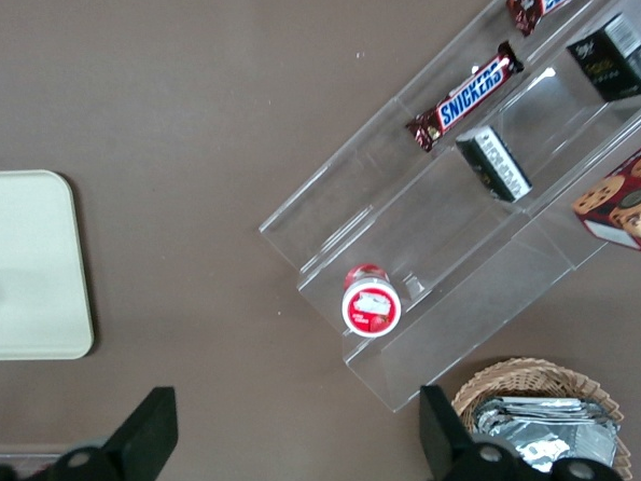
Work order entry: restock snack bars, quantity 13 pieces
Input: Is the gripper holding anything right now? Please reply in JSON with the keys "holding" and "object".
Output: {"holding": false, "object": null}
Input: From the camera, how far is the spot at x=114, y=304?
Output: 0.581 m.
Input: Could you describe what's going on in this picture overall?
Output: Looking down on a brown-grey surface, there is a clear plastic rack holding snack bars, small dark boxes, a box with cookies pictured on it and a small container with a red and white lid. A pale flat tray or board lies on the left, and a wicker basket with a shiny silver packet sits at the bottom right. Two dark gripper fingers reach in from the bottom edge.
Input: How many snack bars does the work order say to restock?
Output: 13 pieces
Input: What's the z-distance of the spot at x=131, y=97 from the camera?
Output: 0.531 m.
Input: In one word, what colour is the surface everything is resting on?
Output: Brown
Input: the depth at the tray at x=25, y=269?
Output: 0.578 m.
